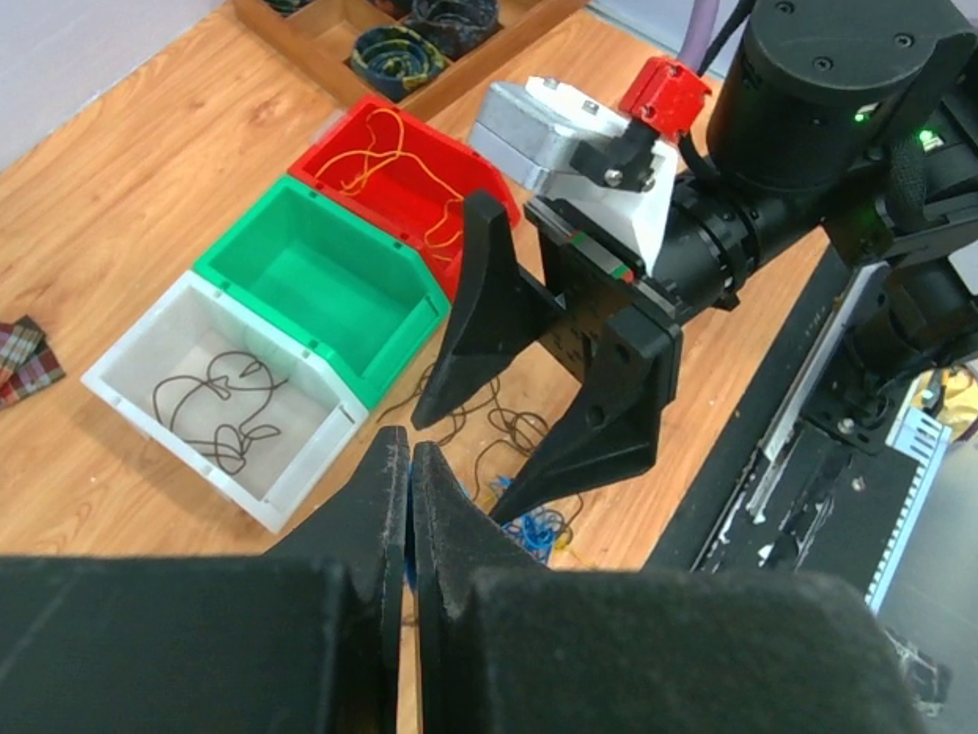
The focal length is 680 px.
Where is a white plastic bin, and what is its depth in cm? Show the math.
Position in the image: (194, 326)
Opposite edges: (137, 322), (326, 468)
Span in pixels = sqrt((326 - 137)^2 + (468 - 322)^2) = 239 px
Physical span ≈ 18.4 cm
Distance from the camera = focal length * physical span / span in pixels = 680 * 18.4 / 239 = 52.4 cm
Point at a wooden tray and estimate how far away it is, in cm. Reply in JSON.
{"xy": [310, 35], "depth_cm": 73.8}
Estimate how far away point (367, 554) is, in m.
0.082
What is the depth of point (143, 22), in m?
0.711
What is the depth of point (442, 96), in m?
0.711
